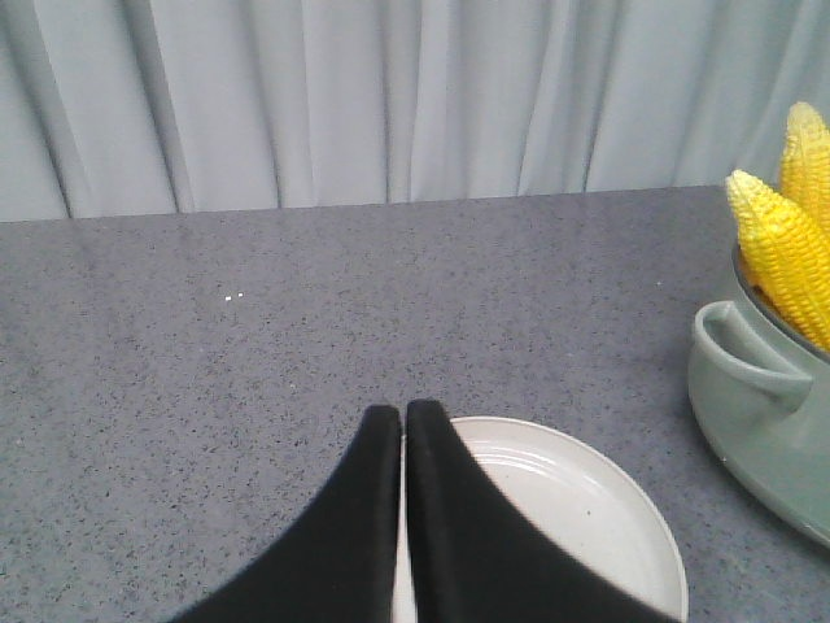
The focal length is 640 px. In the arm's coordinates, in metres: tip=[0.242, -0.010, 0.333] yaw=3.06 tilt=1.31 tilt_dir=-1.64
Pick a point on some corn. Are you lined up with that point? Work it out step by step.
Corn: at (785, 247)
Spot straight below the gripper: below the picture
Offset right in the picture ≈ 0.218 m
Offset up in the picture ≈ 0.222 m
Picture right, in the arm's axes = (cos(yaw), sin(yaw)) = (cos(3.06), sin(3.06)) = (-0.997, 0.082)
Picture up, in the arm's axes = (-sin(yaw), cos(yaw)) = (-0.082, -0.997)
Move = offset right * picture right + offset up * picture up = 0.218 * (-0.997, 0.082) + 0.222 * (-0.082, -0.997) = (-0.236, -0.203) m
Target = tip + move = (0.242, -0.010) + (-0.236, -0.203) = (0.006, -0.213) m
Distance to move = sqrt((-0.236)^2 + (-0.203)^2) = 0.311 m
Lined up (within 0.02 m)? 0.311 >= 0.02, so no
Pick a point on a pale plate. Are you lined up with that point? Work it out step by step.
Pale plate: at (566, 487)
Spot straight below the gripper: below the picture
Offset right in the picture ≈ 0.107 m
Offset up in the picture ≈ 0.177 m
Picture right, in the arm's axes = (cos(yaw), sin(yaw)) = (cos(3.06), sin(3.06)) = (-0.997, 0.082)
Picture up, in the arm's axes = (-sin(yaw), cos(yaw)) = (-0.082, -0.997)
Move = offset right * picture right + offset up * picture up = 0.107 * (-0.997, 0.082) + 0.177 * (-0.082, -0.997) = (-0.121, -0.168) m
Target = tip + move = (0.242, -0.010) + (-0.121, -0.168) = (0.121, -0.178) m
Distance to move = sqrt((-0.121)^2 + (-0.168)^2) = 0.207 m
Lined up (within 0.02 m)? 0.207 >= 0.02, so no
